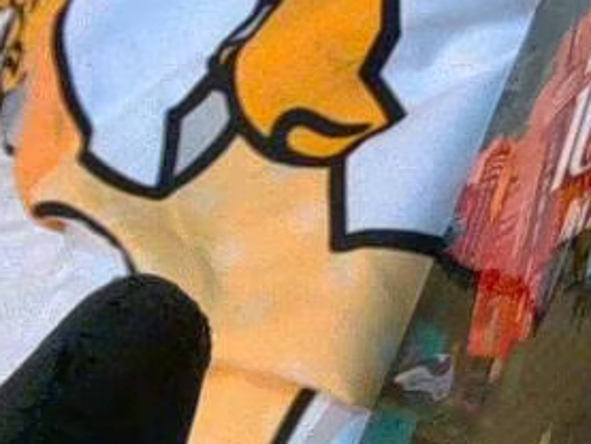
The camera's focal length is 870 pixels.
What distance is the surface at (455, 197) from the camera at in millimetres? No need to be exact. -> about 211 mm
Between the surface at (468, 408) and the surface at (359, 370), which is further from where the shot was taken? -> the surface at (359, 370)
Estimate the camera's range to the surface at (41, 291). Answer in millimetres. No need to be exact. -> about 427 mm
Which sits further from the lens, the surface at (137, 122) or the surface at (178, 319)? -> the surface at (137, 122)
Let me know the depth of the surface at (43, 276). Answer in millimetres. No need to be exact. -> about 432 mm
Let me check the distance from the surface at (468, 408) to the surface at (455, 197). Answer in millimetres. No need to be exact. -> about 71 mm
